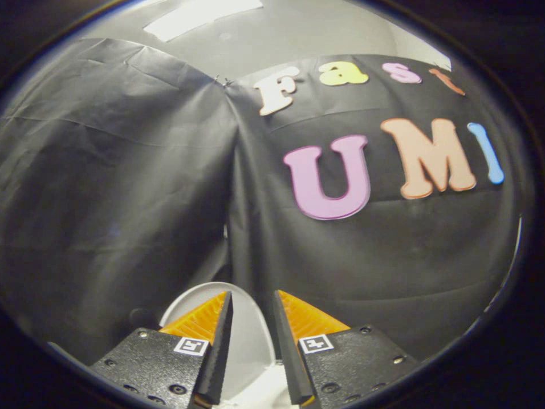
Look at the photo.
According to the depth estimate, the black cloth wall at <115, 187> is 36.8 cm from the camera.
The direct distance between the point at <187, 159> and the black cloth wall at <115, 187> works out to 27.8 cm.
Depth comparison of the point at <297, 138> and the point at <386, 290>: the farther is the point at <297, 138>.
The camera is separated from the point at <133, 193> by 40.8 cm.
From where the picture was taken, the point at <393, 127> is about 46.6 cm away.
